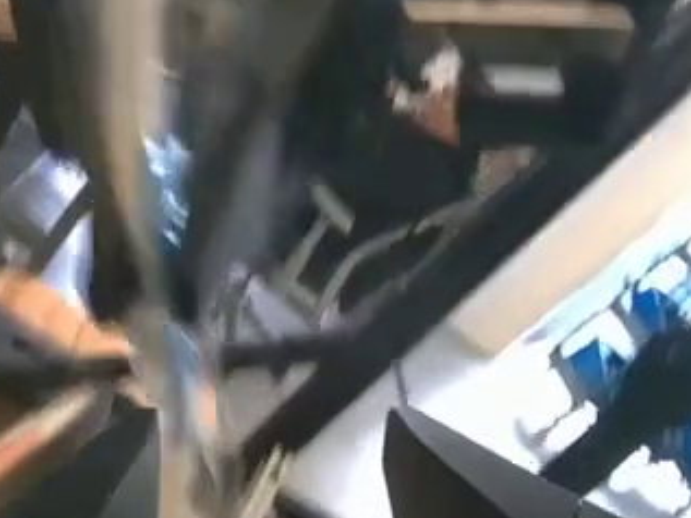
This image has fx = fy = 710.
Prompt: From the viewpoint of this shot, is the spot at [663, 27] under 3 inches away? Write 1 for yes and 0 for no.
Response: 0

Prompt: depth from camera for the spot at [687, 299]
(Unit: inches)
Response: 172.1 inches

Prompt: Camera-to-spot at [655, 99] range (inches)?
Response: 20.0 inches

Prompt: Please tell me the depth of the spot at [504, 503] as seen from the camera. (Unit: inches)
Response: 3.0 inches

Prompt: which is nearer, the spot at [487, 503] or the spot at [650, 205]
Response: the spot at [487, 503]

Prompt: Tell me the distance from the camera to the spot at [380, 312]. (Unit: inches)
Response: 22.7 inches

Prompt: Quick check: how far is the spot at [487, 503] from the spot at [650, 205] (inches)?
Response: 180.4 inches

